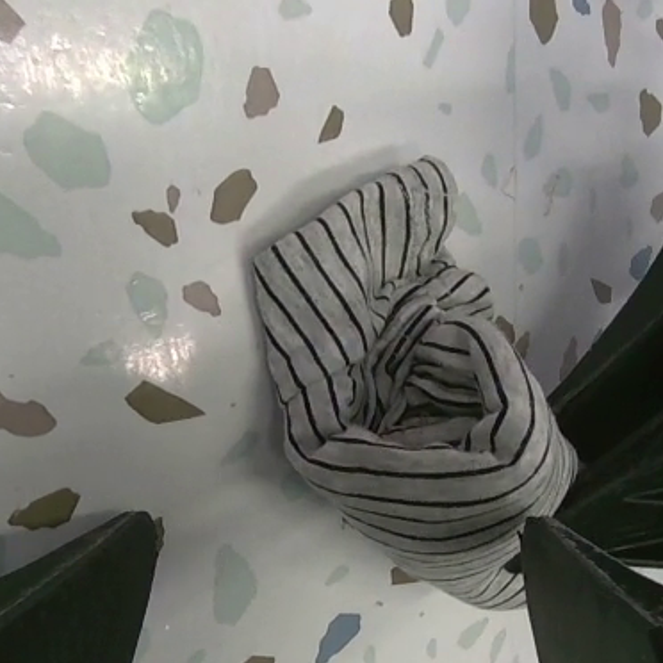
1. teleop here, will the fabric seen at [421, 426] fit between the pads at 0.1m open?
Yes.
